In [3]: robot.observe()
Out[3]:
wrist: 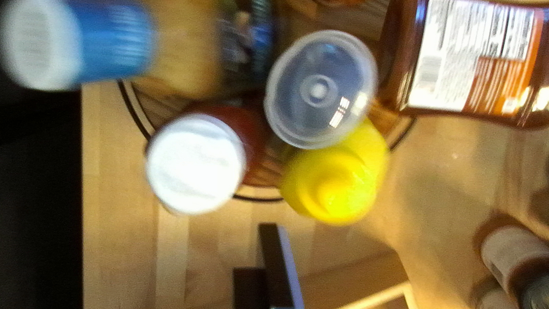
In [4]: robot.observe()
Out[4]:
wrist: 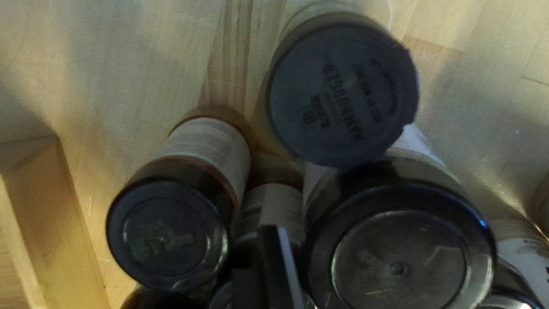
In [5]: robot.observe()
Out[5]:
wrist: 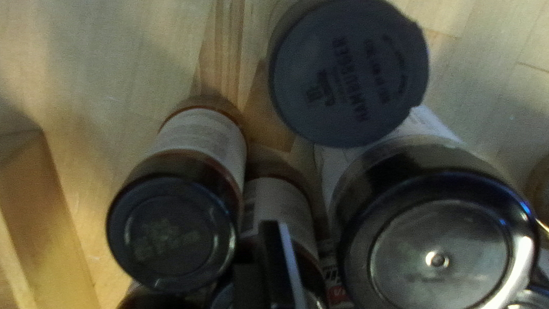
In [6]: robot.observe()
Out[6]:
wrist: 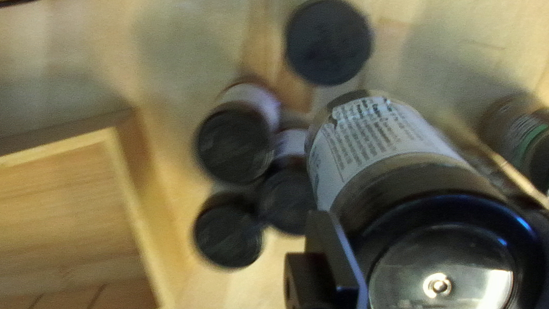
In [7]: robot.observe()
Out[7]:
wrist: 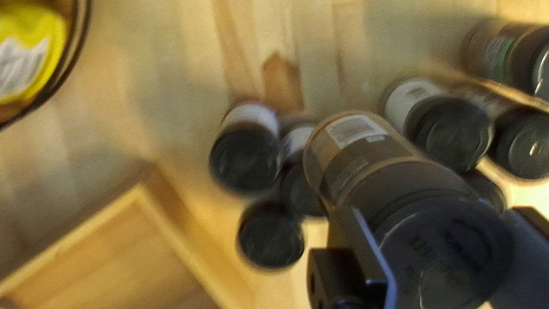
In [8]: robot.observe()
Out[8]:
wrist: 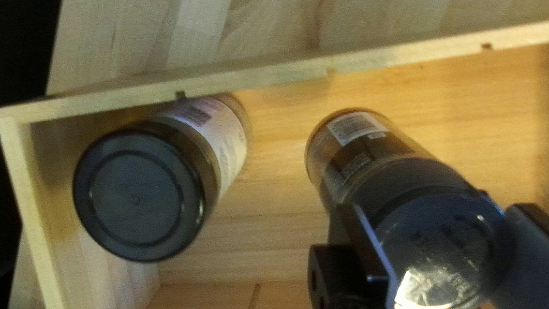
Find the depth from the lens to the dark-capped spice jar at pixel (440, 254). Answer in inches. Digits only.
6.3
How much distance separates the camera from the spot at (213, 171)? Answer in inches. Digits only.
8.7
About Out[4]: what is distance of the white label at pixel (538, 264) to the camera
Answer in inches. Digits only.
9.6
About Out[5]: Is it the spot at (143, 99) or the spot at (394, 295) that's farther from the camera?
spot at (143, 99)
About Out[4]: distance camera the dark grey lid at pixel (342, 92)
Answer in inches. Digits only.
6.2
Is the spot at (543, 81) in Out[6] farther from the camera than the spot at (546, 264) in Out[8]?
Yes
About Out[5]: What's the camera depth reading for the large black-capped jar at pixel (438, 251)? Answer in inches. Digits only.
6.0
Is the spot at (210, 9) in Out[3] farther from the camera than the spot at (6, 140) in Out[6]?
No
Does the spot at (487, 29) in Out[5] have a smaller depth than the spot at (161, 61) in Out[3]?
Yes
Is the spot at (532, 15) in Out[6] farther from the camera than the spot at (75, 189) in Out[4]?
Yes
